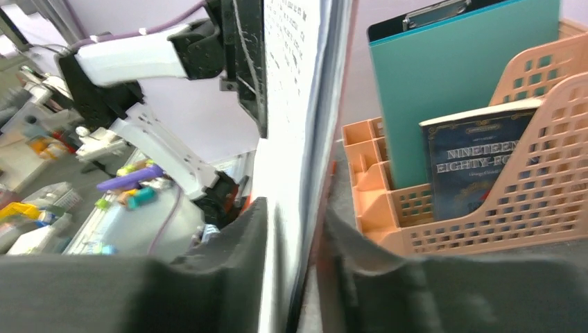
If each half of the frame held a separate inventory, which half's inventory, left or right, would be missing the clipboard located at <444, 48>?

left

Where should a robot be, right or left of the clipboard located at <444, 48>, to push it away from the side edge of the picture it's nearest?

right

